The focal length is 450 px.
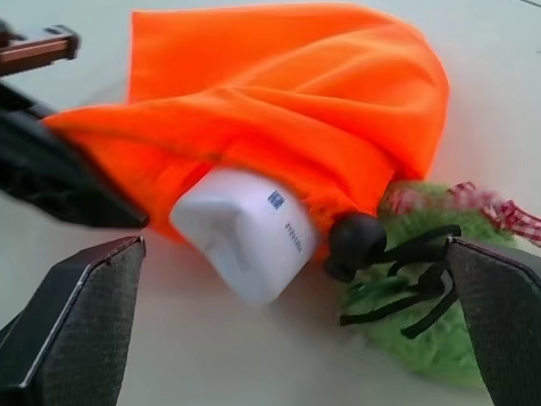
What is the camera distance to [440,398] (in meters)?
0.12

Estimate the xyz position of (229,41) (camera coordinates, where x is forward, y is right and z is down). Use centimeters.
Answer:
(21.7, -2.0, -7.7)

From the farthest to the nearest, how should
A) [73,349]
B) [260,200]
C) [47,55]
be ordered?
[47,55] → [260,200] → [73,349]

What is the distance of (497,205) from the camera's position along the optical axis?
14.7 centimetres

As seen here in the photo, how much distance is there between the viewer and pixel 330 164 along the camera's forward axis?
13.9 centimetres

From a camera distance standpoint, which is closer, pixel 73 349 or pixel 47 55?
pixel 73 349

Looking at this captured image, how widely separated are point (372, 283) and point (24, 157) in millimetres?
117

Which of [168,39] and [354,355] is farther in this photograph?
[168,39]

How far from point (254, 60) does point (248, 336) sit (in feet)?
0.42

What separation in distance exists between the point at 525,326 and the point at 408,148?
93 mm

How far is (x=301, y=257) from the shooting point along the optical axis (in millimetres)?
137

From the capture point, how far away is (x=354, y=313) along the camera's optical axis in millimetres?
147

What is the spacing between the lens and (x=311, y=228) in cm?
13.9

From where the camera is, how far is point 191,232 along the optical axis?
0.14 meters

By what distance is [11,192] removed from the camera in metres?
0.14

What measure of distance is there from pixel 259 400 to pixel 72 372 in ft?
0.29

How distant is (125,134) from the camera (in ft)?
0.46

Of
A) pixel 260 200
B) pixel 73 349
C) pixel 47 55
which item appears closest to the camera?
pixel 73 349

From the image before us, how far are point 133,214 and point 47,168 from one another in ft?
0.10

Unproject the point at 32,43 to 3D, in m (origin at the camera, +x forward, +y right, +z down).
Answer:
(0.168, -0.090, -0.060)

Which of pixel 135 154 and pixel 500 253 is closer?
pixel 500 253

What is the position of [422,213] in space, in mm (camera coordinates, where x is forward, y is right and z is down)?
(149, 50, 4)
